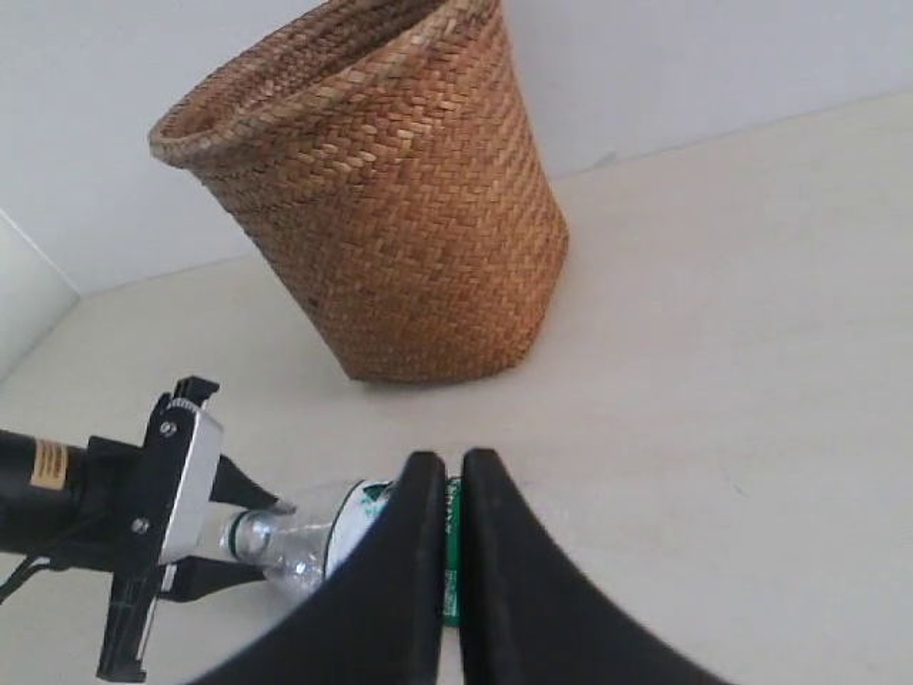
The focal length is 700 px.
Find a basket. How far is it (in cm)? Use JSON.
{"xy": [387, 214], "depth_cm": 43.0}
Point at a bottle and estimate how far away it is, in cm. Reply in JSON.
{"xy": [307, 535], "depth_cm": 43.5}
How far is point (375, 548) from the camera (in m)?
0.084
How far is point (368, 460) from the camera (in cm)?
51.0
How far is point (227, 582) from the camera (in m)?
0.431
